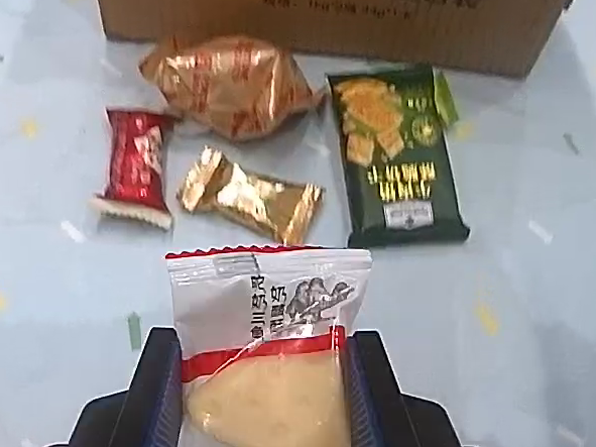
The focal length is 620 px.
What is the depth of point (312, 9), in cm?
29.3
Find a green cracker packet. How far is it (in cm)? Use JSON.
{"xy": [395, 155], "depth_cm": 26.7}
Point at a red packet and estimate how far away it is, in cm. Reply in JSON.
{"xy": [136, 166], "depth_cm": 25.9}
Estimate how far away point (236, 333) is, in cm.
12.1
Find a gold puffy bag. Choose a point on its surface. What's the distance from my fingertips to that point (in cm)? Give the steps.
Where the fingertips would meet: at (262, 351), depth: about 13.1 cm
Gold puffy bag: at (226, 85), depth: about 25.9 cm
Ahead = object depth - fingertip depth = 25.9 - 13.1 = 12.8 cm
Right of the fingertips: about -1.5 cm
Down from the fingertips: about -7.9 cm
Straight-line distance = sqrt(ahead^2 + right^2 + down^2) = sqrt(12.8^2 + (-1.5)^2 + (-7.9)^2) = 15.1 cm
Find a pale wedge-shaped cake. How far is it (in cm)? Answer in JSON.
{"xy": [267, 371], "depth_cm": 11.7}
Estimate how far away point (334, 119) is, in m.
0.287
